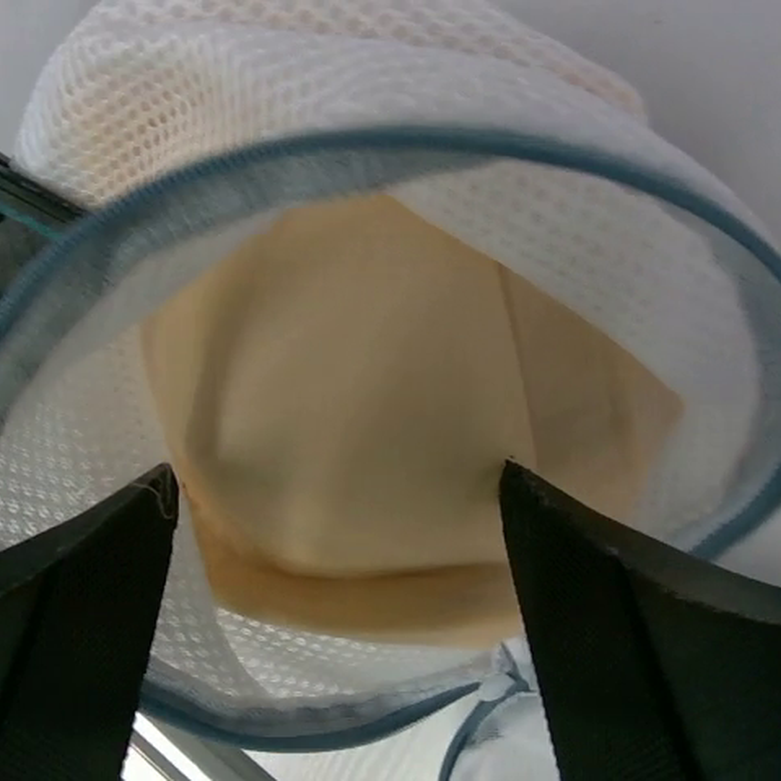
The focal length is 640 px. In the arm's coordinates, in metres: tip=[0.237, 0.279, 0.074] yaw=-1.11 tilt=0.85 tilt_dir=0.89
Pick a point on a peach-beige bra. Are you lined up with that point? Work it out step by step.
Peach-beige bra: pixel (381, 422)
Going straight down, the gripper lands at: (336, 480)
Gap right in the image: about 0.013 m
Gap up in the image: about 0.016 m
Image right, in the arm's axes = (cos(yaw), sin(yaw)) = (cos(-1.11), sin(-1.11)) = (0.445, -0.896)
Image up, in the arm's axes = (-sin(yaw), cos(yaw)) = (0.896, 0.445)
Move = gap right * image right + gap up * image up = 0.013 * (0.445, -0.896) + 0.016 * (0.896, 0.445) = (0.020, -0.005) m
Target = tip + move = (0.237, 0.279) + (0.020, -0.005) = (0.257, 0.274) m
Length of the move = sqrt(0.020^2 + (-0.005)^2) = 0.021 m
Lined up (within 0.02 m)? 0.021 >= 0.02, so no
